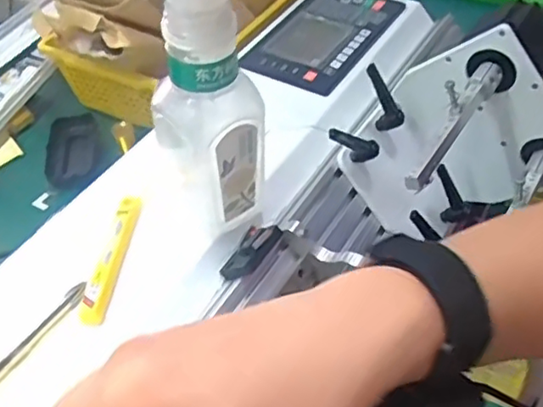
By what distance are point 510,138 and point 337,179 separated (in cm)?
14.0

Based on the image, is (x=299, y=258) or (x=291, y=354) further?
(x=299, y=258)

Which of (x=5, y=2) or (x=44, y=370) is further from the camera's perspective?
(x=5, y=2)

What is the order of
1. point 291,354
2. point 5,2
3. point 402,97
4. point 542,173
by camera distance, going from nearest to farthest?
point 291,354 < point 542,173 < point 402,97 < point 5,2

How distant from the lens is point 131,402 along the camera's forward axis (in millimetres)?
215

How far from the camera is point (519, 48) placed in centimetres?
44.2

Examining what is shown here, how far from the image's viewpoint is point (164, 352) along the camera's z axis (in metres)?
0.233

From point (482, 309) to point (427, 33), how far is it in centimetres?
45.4

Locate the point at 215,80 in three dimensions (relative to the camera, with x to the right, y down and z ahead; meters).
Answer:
(-0.031, -0.068, 0.346)

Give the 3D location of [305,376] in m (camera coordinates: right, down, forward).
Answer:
(0.012, 0.063, 0.226)

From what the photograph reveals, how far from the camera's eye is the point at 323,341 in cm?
23.5

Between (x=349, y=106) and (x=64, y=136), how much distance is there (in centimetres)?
36.6

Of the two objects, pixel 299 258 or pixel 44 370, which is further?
pixel 299 258

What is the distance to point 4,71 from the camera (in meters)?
0.740

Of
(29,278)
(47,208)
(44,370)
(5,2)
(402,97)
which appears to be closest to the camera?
(44,370)

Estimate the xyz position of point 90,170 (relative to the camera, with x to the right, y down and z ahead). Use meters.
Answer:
(-0.195, -0.036, 0.667)

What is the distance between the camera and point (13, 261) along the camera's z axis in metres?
0.413

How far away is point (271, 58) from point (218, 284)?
233 mm

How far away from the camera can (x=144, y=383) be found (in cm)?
22.0

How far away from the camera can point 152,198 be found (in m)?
0.432

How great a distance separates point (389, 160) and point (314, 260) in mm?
133

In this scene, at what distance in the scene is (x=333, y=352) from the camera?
233 millimetres

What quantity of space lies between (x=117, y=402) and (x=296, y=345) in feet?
0.222
